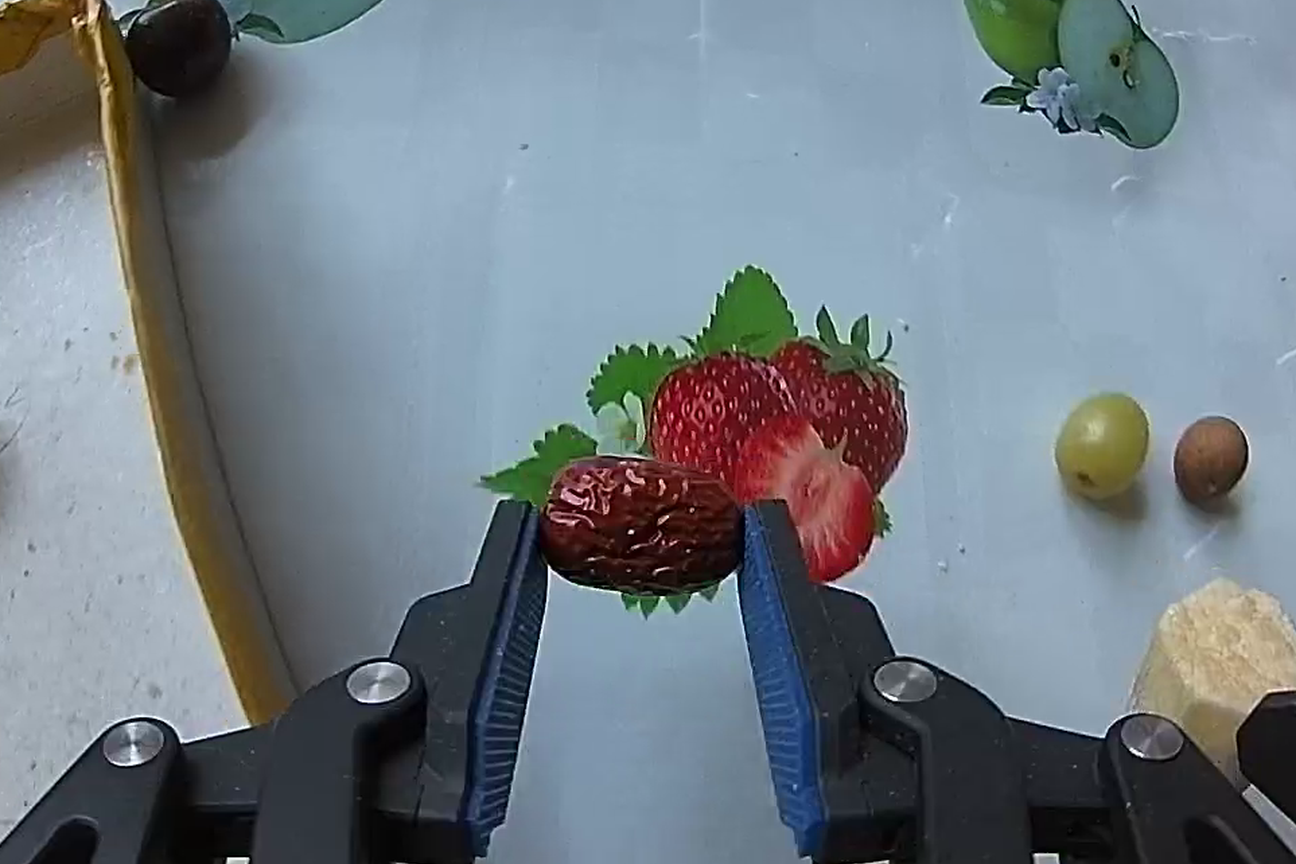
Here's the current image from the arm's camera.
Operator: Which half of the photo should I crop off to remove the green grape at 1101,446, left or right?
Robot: right
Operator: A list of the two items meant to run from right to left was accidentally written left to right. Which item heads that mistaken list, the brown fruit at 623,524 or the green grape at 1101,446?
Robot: the brown fruit
